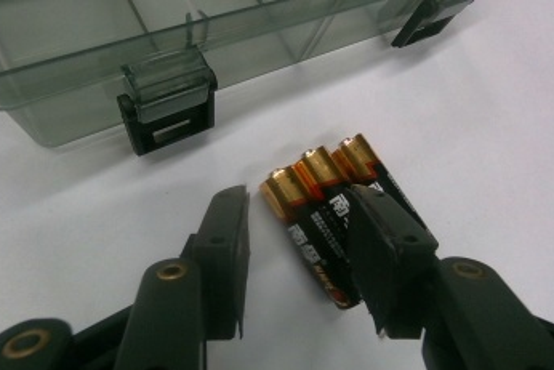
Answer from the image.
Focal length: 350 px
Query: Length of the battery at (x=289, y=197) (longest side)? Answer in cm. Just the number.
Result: 4.9
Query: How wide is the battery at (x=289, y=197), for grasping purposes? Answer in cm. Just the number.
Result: 1.2
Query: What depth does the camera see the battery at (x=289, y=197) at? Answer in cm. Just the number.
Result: 11.4
